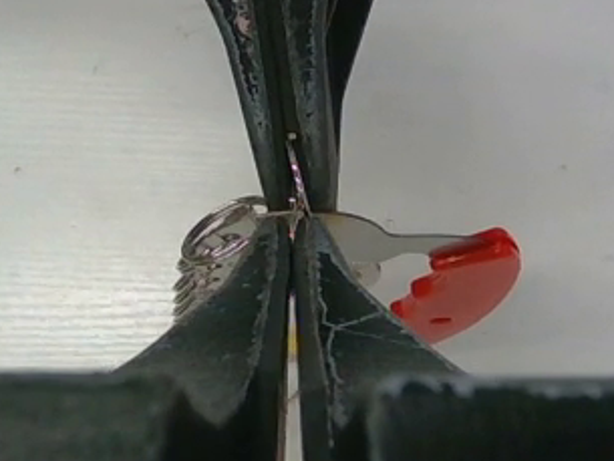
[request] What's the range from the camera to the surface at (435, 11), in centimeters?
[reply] Depth: 36.5 centimeters.
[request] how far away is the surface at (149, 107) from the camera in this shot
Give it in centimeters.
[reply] That's 34.4 centimeters.
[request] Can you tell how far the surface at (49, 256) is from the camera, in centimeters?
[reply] That's 31.8 centimeters.
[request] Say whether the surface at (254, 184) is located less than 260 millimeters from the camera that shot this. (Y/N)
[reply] N
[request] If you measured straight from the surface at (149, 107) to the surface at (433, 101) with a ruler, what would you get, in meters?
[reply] Just about 0.126 meters.
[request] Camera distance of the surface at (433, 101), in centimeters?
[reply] It's roughly 34.7 centimeters from the lens.
